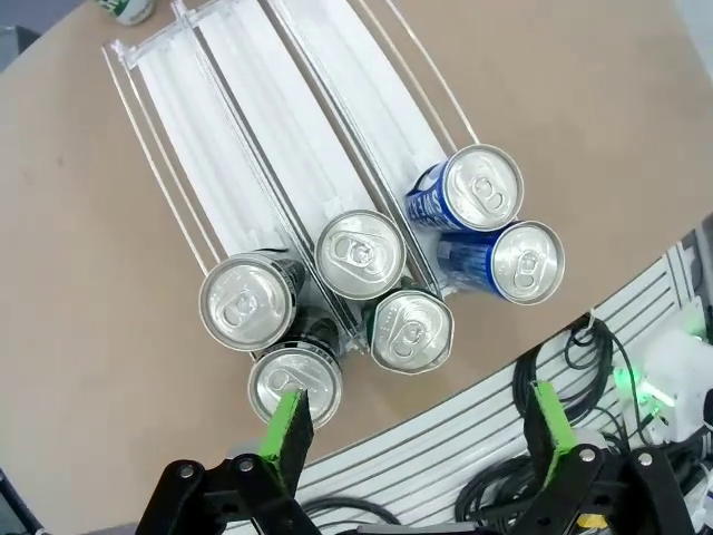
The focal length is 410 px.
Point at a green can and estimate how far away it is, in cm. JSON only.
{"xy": [407, 322], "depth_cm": 22.7}
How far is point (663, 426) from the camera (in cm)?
50.6
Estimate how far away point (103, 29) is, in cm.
33.4
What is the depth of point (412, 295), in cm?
22.8
